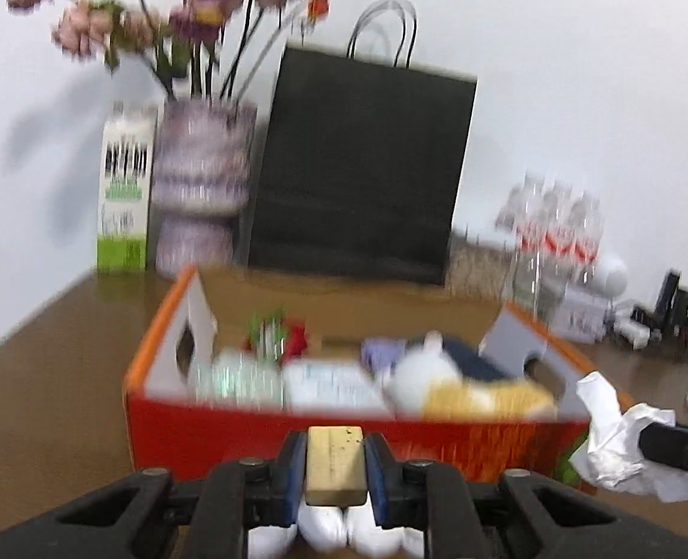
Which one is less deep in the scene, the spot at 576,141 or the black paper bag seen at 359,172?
the black paper bag seen at 359,172

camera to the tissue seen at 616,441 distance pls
18.7 cm

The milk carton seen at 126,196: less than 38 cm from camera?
no

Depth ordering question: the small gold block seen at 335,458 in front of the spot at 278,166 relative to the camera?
yes

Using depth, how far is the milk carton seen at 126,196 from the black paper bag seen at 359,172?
31.4 cm

